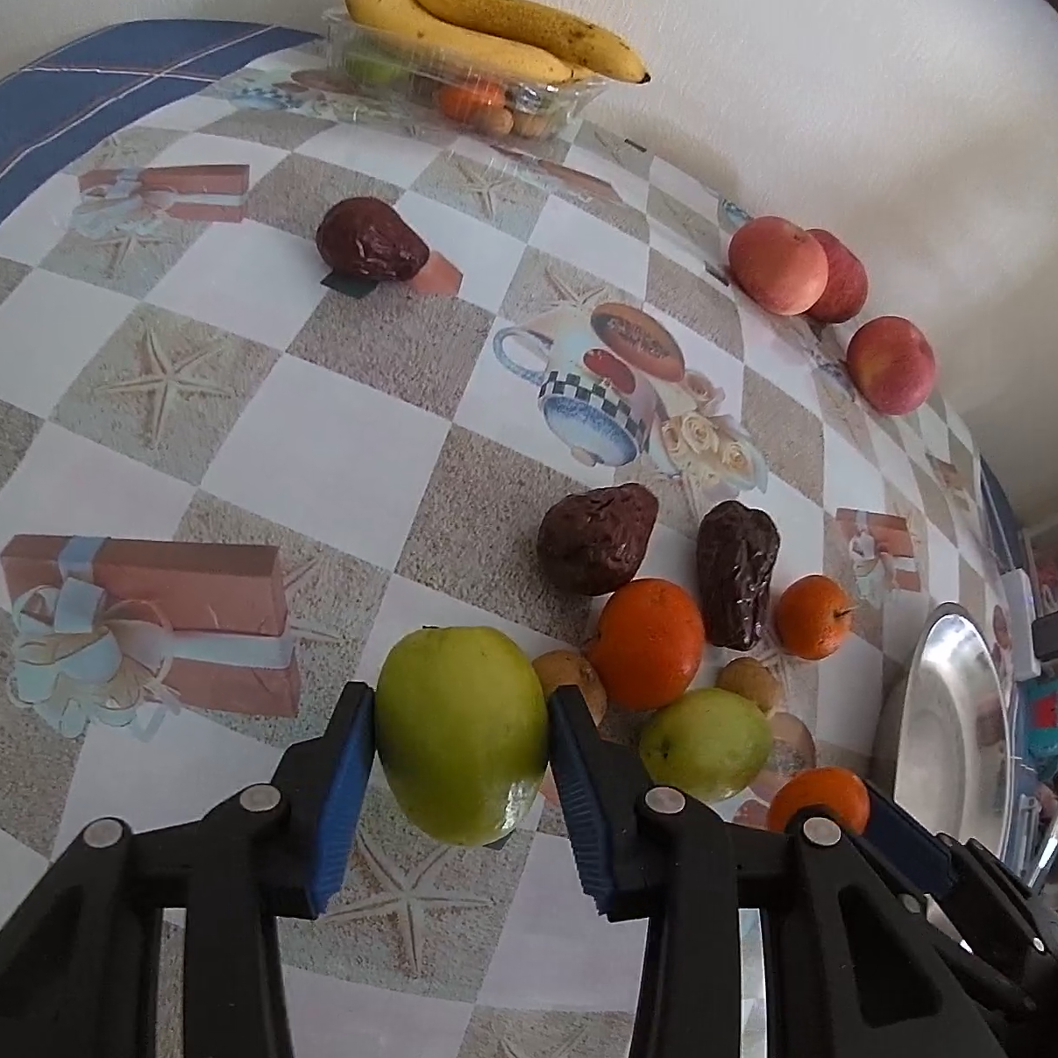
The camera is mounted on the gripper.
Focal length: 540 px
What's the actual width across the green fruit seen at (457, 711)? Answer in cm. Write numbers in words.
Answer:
four centimetres
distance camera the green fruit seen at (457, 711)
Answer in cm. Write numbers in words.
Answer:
ten centimetres
